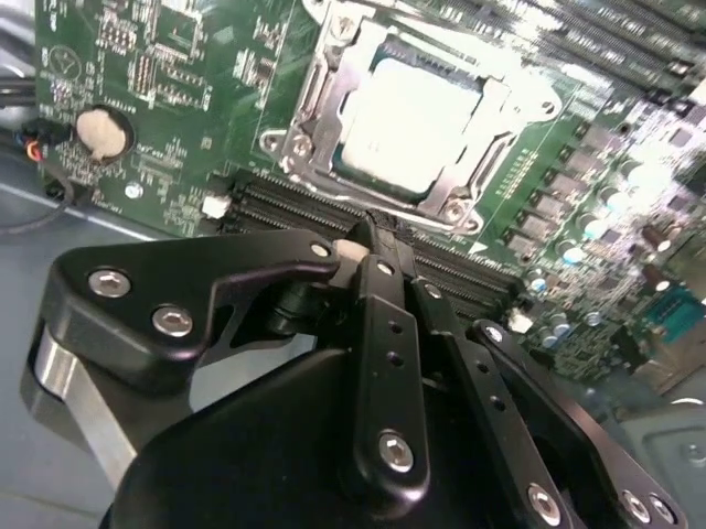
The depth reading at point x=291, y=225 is 20 cm.
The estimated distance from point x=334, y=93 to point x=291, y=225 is 6 cm.
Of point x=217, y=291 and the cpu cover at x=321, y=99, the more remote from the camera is the cpu cover at x=321, y=99.
